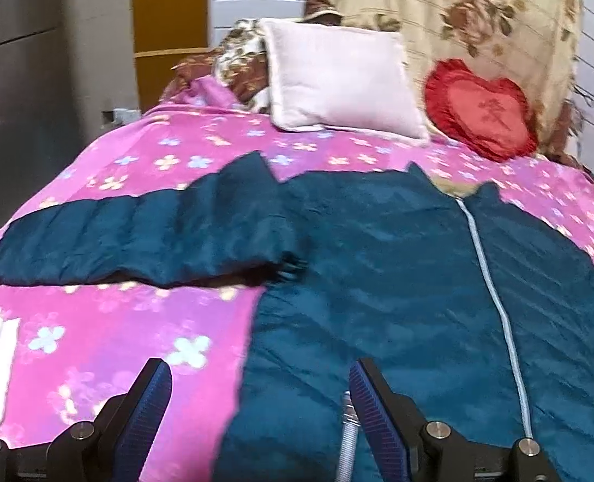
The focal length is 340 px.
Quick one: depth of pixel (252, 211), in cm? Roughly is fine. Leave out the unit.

33

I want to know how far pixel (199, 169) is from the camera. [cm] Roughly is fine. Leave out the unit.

54

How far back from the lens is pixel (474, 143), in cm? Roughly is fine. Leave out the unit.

93

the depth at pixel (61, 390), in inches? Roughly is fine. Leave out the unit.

9

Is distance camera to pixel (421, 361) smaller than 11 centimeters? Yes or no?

No

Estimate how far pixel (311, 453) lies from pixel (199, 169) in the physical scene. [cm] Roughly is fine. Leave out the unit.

47

